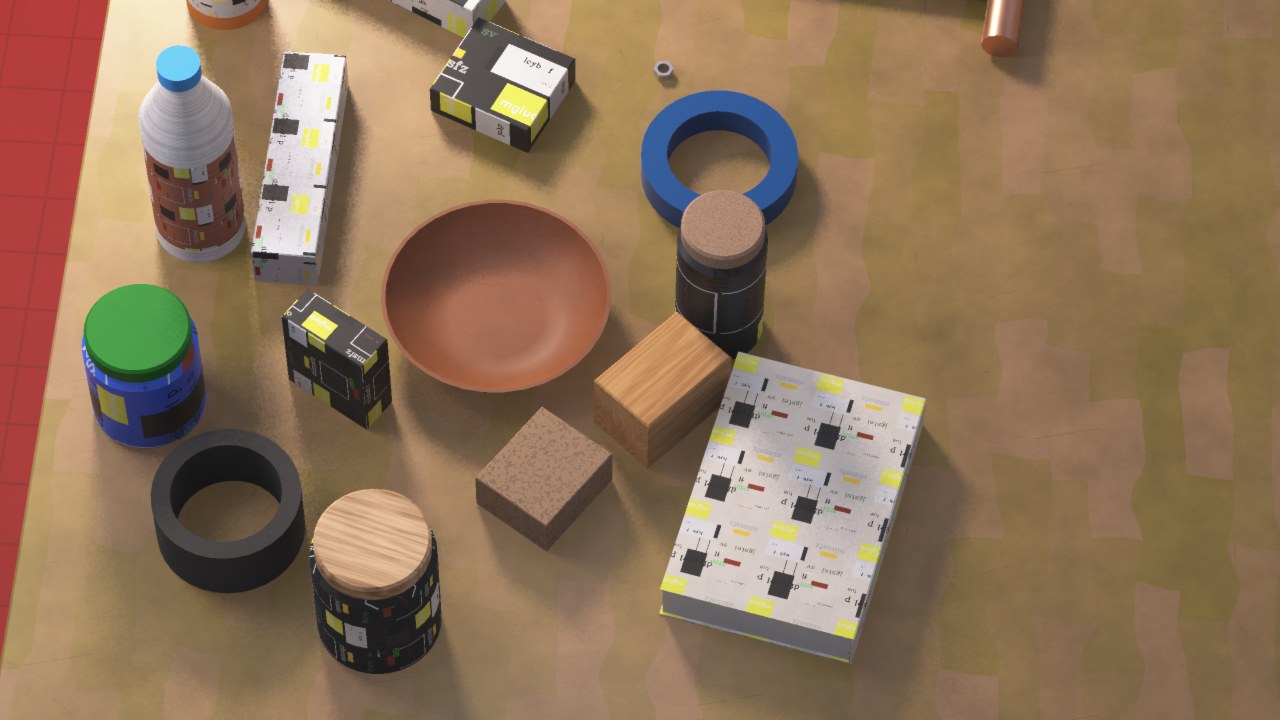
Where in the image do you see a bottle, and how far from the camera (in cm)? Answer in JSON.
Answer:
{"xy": [191, 160], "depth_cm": 291.0}

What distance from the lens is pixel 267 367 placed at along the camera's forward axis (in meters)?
2.97

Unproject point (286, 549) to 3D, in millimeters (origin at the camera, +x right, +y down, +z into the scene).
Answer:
(-240, 128, 2865)

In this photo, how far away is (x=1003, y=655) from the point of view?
112.38 inches

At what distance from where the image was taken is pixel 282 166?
9.899ft

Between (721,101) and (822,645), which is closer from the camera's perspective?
(822,645)

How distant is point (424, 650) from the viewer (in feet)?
9.31

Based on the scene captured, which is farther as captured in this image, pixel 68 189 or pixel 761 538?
pixel 68 189

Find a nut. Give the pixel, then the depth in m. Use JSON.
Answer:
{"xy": [663, 66], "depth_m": 3.109}

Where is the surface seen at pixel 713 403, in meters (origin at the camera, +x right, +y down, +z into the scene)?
(0.051, 0.030, 2.942)

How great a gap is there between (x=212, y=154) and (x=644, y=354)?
12.93 inches

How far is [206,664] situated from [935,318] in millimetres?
574

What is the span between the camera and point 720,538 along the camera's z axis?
112.62 inches

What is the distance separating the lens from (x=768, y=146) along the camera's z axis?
3.06 meters

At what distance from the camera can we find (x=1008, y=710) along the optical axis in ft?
9.29

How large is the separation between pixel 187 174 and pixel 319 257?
0.425ft

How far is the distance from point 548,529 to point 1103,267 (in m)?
0.46

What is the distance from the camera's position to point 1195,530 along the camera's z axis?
9.540ft

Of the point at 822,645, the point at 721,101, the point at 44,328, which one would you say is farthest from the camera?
the point at 44,328
